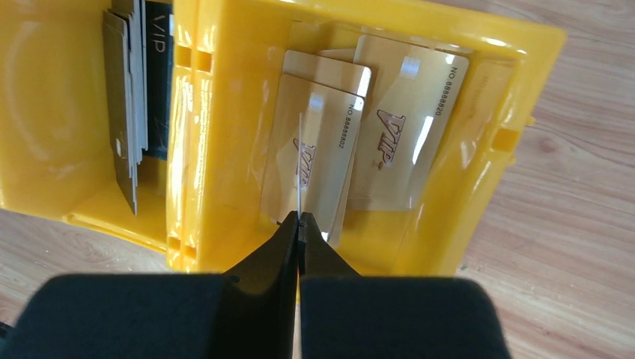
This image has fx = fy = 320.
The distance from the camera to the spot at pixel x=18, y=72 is 6 inches.
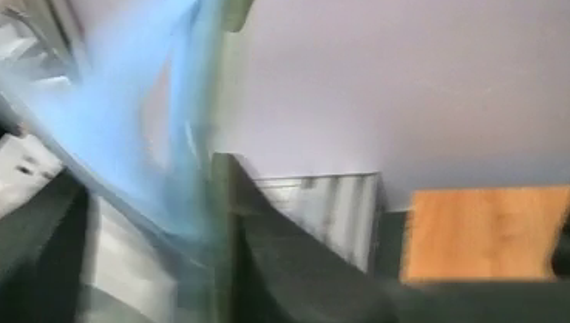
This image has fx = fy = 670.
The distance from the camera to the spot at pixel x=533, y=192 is 28 inches.
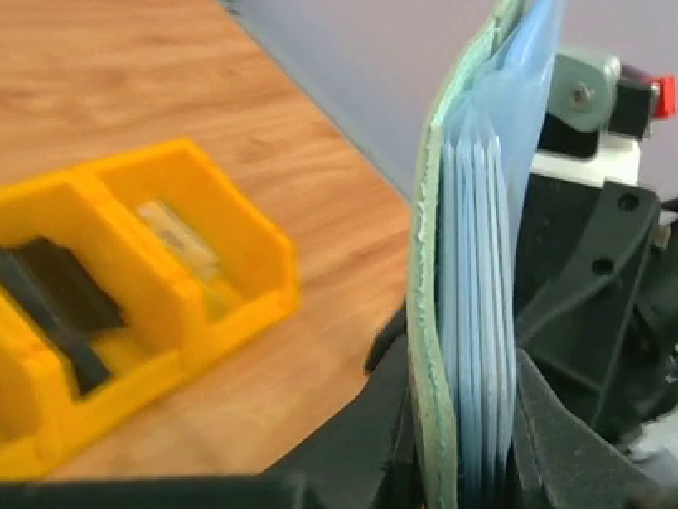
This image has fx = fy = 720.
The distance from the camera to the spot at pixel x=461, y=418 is 4 inches.
